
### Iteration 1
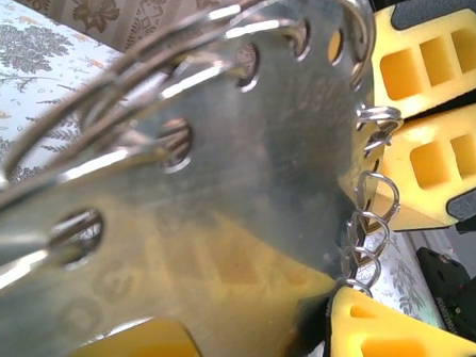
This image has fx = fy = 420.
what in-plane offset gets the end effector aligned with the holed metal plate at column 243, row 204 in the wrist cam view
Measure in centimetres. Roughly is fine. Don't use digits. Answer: One centimetre left; four centimetres up.

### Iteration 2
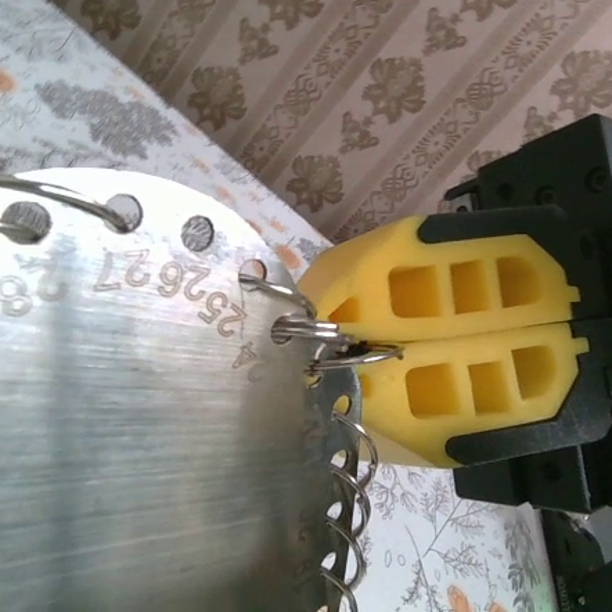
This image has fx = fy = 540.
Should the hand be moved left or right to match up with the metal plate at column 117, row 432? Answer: Left.
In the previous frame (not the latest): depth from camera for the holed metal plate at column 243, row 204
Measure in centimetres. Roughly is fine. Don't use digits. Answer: Seven centimetres.
